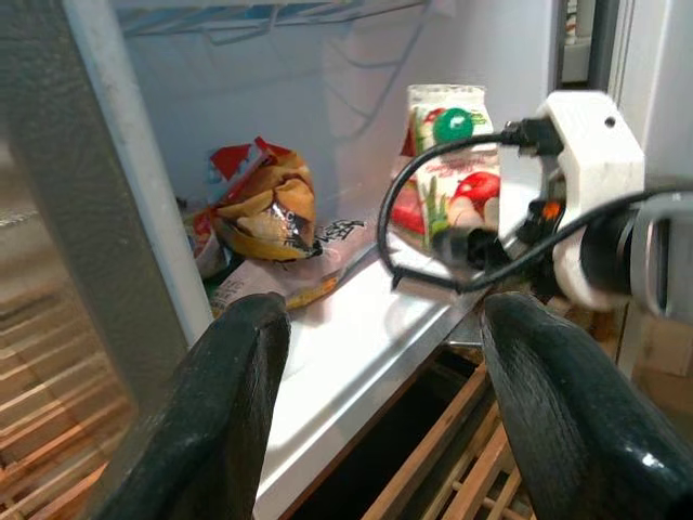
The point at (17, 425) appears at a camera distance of 0.291 m.
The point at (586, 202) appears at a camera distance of 0.201 m.
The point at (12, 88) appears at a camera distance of 0.098 m.
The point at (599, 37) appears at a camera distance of 0.351 m.
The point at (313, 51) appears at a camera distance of 0.437 m.
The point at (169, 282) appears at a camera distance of 0.135 m.
